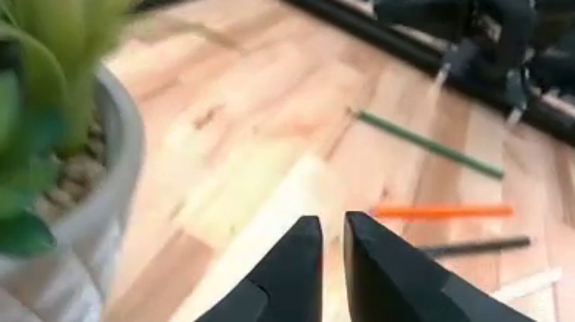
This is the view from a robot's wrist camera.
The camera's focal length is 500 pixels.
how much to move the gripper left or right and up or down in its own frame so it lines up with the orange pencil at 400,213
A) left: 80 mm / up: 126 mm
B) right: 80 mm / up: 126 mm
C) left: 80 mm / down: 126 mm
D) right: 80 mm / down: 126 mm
D)

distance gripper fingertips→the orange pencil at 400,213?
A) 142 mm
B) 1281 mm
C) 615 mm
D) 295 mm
D)

